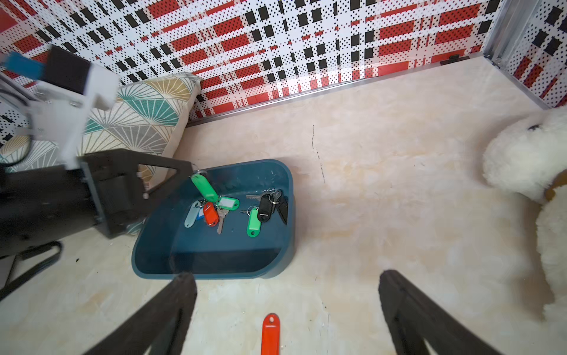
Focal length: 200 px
Query: does the red-tagged key @ (211, 216) fall within 0.61 m of gripper tips
Result: yes
